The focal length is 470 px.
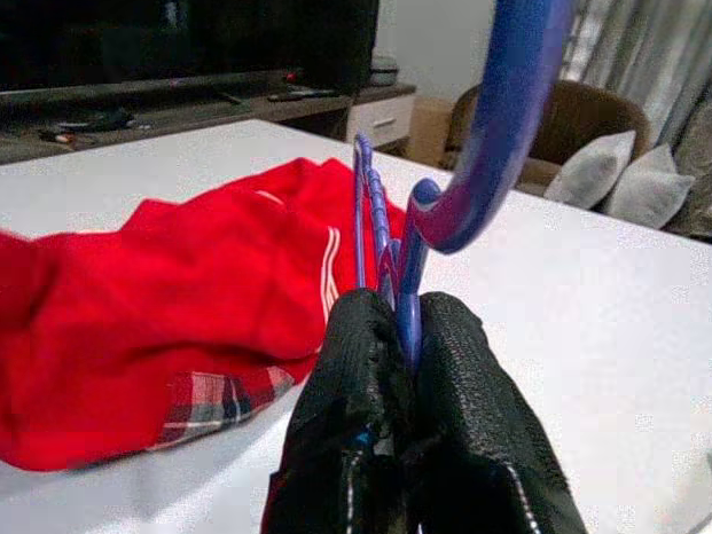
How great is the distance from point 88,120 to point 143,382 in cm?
90.7

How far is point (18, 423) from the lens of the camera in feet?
0.68

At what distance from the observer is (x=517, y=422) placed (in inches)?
2.41

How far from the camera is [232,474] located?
23.3 centimetres

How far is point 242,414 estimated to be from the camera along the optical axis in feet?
0.84

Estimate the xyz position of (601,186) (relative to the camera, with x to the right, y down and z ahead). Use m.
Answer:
(0.609, -0.200, 1.130)

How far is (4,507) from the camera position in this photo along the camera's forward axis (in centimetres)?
21.0

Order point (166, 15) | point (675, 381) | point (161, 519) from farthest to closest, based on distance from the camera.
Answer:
1. point (166, 15)
2. point (675, 381)
3. point (161, 519)

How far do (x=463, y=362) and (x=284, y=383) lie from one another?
0.23 m

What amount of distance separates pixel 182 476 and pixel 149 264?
0.11 meters

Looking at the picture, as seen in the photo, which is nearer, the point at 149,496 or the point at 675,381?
the point at 149,496

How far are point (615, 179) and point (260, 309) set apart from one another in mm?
1133

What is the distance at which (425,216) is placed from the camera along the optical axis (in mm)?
61

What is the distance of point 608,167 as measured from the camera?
1121mm

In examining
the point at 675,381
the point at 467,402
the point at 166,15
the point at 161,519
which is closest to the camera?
the point at 467,402

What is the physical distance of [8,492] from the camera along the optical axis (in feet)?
0.71

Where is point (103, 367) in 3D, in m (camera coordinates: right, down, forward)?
(-0.121, 0.048, 0.224)

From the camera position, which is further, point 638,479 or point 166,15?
point 166,15

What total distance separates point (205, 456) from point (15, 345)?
0.10 metres

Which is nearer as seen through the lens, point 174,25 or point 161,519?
point 161,519

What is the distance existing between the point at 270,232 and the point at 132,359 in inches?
4.57

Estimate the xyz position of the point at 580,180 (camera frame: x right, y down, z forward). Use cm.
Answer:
(56.0, -21.5, 113.5)

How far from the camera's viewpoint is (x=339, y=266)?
1.100ft
